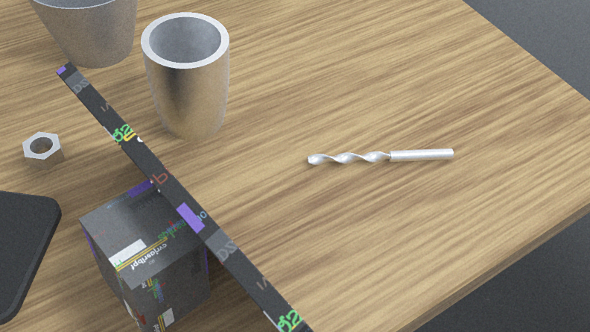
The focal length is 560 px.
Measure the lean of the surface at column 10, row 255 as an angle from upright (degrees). 90°
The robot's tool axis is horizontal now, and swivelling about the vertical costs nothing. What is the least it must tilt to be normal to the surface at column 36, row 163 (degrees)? 0°
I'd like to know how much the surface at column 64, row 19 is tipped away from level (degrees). 78°
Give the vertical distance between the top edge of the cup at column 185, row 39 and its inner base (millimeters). 62 mm
